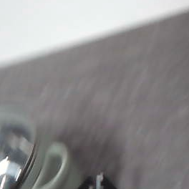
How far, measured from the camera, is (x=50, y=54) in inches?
35.87

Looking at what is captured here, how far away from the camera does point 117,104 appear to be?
58.8cm

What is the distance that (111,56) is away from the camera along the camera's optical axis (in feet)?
2.43

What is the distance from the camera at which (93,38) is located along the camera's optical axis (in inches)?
33.82

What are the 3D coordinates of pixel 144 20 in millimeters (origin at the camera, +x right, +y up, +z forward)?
(120, 178, 799)

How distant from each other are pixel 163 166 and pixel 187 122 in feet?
0.27

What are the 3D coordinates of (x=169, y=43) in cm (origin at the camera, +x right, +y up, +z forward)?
(15.1, 10.3, 66.4)

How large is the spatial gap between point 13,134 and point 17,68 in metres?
0.51

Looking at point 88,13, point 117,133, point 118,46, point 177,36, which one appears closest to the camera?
point 117,133

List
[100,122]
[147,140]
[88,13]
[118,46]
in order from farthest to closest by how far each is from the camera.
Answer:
[88,13], [118,46], [100,122], [147,140]

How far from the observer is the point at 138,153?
0.48 m

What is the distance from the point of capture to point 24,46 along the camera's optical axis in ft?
3.19

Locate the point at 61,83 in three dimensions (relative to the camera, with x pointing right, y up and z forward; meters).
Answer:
(-0.077, 0.025, 0.752)

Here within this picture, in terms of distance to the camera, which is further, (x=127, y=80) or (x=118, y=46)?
(x=118, y=46)

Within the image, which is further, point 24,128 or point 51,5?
point 51,5

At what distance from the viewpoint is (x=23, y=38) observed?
951 millimetres

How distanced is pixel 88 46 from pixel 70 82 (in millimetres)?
143

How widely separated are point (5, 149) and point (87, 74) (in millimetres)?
301

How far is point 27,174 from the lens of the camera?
34.3cm

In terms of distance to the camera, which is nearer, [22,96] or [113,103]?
[113,103]

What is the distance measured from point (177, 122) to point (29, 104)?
38.0cm

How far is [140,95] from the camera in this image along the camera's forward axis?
0.58 metres

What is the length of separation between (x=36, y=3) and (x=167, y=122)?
52.5 cm
